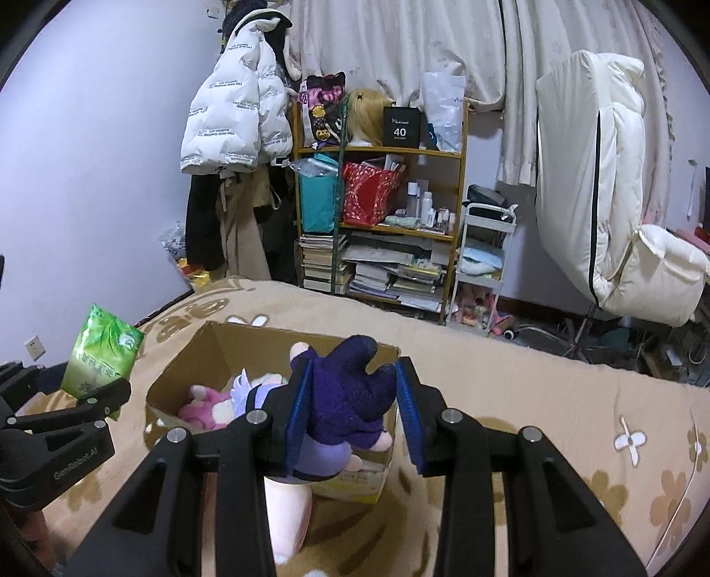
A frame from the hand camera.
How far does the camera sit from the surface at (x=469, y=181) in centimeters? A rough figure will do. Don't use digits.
one hundred ten centimetres

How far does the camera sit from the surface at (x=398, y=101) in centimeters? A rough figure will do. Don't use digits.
ninety-two centimetres

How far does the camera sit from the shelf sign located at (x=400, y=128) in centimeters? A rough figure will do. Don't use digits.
eighty-eight centimetres

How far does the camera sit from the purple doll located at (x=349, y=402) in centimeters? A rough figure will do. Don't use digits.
eleven centimetres

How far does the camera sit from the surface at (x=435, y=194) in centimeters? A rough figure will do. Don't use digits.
one hundred thirteen centimetres

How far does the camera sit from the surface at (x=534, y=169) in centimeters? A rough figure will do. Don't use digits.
eighty centimetres

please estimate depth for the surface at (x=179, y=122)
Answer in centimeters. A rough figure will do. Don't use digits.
ninety-four centimetres

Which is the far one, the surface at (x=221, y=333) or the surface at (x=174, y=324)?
the surface at (x=174, y=324)

